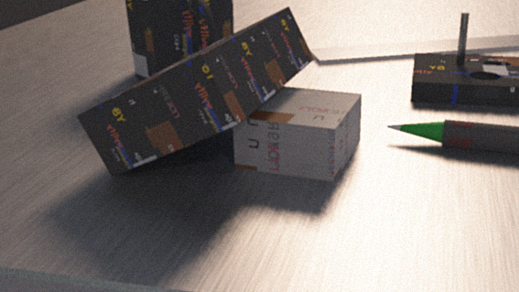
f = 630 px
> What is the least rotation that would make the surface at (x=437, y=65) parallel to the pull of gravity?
roughly 90 deg
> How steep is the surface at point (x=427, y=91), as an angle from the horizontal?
roughly 90 deg
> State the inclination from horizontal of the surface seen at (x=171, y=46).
roughly 89 deg
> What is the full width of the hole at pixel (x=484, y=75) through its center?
roughly 0.019 metres
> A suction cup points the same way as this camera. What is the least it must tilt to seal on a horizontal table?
roughly 67 deg
